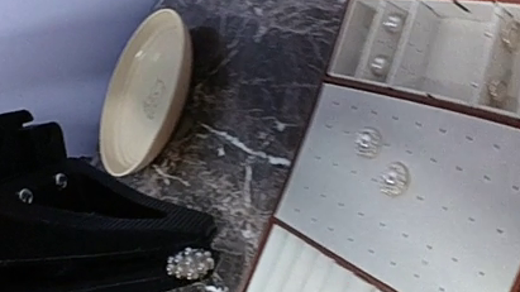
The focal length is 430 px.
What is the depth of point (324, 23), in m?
0.297
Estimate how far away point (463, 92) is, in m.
0.195
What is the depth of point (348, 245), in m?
0.213
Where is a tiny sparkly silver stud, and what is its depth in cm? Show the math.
Position in the image: (191, 264)
Opposite edges: (167, 264), (214, 264)
Size in the image = 214 - 167 = 47 px
True size: about 1.4 cm
Distance from the camera = focal length * true size / size in the image = 430 * 1.4 / 47 = 12.8 cm
